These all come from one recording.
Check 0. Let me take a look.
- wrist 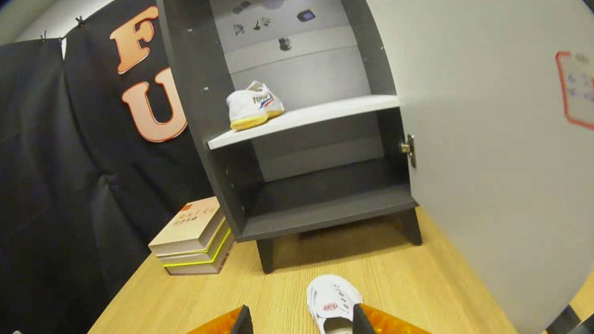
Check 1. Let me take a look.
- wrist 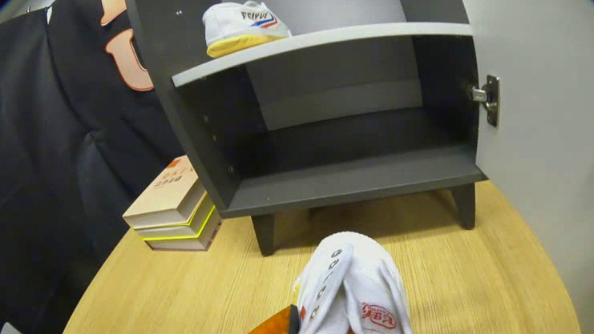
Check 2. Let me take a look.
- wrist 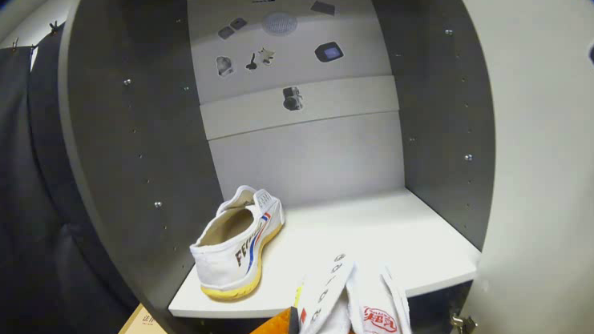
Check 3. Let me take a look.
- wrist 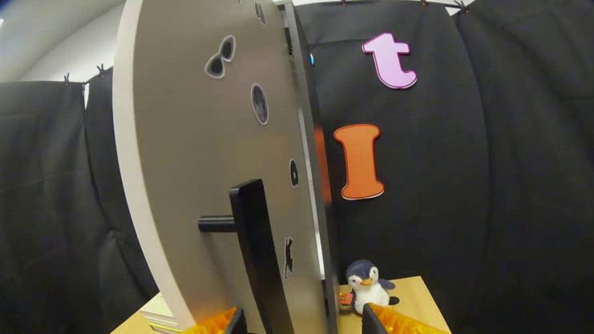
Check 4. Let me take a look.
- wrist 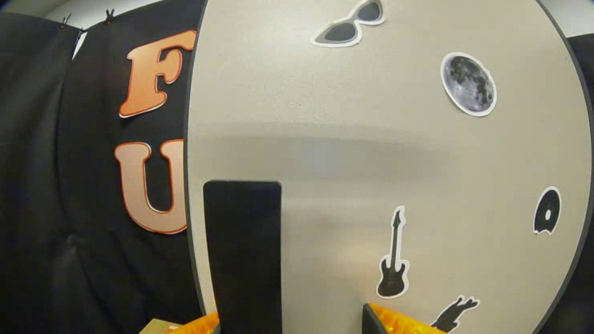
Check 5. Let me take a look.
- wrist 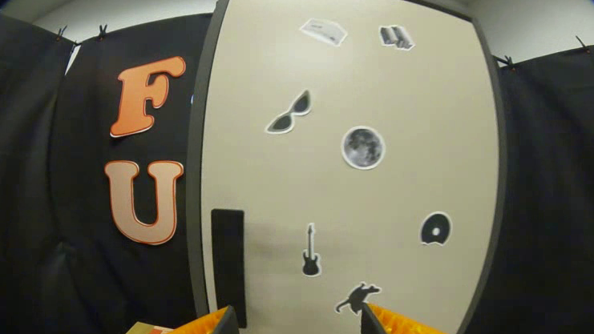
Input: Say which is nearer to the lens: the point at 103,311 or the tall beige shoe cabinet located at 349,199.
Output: The tall beige shoe cabinet located at 349,199.
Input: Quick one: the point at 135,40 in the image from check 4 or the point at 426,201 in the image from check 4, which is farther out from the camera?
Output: The point at 135,40 in the image from check 4.
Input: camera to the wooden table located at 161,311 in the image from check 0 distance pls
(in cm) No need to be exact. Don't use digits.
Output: Forty-one centimetres.
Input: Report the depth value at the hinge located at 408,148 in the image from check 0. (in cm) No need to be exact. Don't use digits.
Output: Thirty-eight centimetres.
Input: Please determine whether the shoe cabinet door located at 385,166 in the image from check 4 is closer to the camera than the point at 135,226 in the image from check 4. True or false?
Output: True.
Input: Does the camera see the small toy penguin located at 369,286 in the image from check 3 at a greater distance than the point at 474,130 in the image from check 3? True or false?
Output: False.
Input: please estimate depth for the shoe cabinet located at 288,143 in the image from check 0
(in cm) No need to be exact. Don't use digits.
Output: Sixty-seven centimetres.
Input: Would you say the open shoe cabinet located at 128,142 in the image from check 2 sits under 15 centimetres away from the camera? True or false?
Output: False.
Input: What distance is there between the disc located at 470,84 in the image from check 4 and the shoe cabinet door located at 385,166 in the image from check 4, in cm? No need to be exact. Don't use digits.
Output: Nine centimetres.
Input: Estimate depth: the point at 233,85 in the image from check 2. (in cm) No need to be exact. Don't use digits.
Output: Forty-three centimetres.
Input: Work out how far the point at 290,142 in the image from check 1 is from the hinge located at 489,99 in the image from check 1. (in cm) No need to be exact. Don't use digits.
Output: Thirty-four centimetres.
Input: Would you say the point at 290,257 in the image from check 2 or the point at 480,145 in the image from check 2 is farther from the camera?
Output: The point at 290,257 in the image from check 2.
